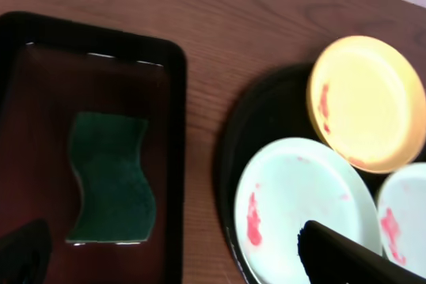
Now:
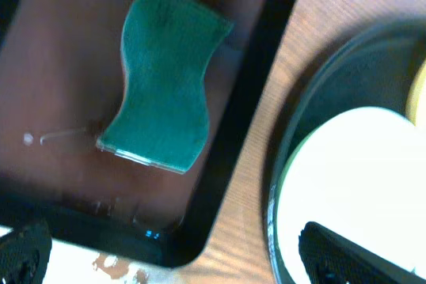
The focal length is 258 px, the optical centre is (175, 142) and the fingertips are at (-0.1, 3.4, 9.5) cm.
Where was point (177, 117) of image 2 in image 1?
[126, 200]
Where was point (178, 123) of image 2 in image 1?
[128, 204]
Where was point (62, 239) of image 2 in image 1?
out of view
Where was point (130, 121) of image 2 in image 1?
[89, 217]
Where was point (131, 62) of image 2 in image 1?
[80, 172]
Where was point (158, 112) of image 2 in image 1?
[110, 202]
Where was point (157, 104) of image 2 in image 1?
[108, 196]
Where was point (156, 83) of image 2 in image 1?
[102, 181]
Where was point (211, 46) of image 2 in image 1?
[136, 139]
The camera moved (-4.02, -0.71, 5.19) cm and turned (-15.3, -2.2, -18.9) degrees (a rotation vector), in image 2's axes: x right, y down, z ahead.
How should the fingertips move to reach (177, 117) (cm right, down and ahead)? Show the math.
Match in image 1: (126, 200)
Lens distortion: small
With the camera's turn undone = (126, 200) rotated by (15.3, 2.2, 18.9) degrees = (132, 114)
Disparity in x = 132 − 177 = -45 px
Pixels from centre = 132 − 175 = -43 px
Depth = (focal length × move right − pixels from centre × move ahead) ÷ disparity = (258 × (-4.02) − (-43) × 5.19) ÷ (-45) = (-1037.16 − (-223.17)) ÷ (-45) = -813.99 ÷ (-45) = 18.1 cm
Right of the camera = (x − centre x) × depth ÷ focal length = (177 − 175) × 18.1 ÷ 258 = 0.1 cm
Down from the camera = (y − centre y) × depth ÷ focal length = (117 − 142) × 18.1 ÷ 258 = -1.8 cm
Offset = (right, down, depth) − fingertips = (0.1, -1.8, 18.1) − (-0.1, 3.4, 9.5) = (0.2, -5.2, 8.6) cm
Would the fingertips close on that exact spot? no
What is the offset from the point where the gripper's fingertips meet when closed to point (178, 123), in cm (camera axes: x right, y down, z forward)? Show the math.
Match in image 1: (128, 204)
Lens distortion: small
With the camera's turn undone = (128, 204) rotated by (15.3, 2.2, 18.9) degrees = (133, 119)
Disparity in x = 133 − 178 = -45 px
Pixels from centre = 133 − 175 = -42 px
Depth = (focal length × move right − pixels from centre × move ahead) ÷ disparity = (258 × (-4.02) − (-42) × 5.19) ÷ (-45) = (-1037.16 − (-217.98)) ÷ (-45) = -819.18 ÷ (-45) = 18.2 cm
Right of the camera = (x − centre x) × depth ÷ focal length = (178 − 175) × 18.2 ÷ 258 = 0.2 cm
Down from the camera = (y − centre y) × depth ÷ focal length = (123 − 142) × 18.2 ÷ 258 = -1.3 cm
Offset = (right, down, depth) − fingertips = (0.2, -1.3, 18.2) − (-0.1, 3.4, 9.5) = (0.3, -4.7, 8.7) cm
Would the fingertips close on that exact spot? no
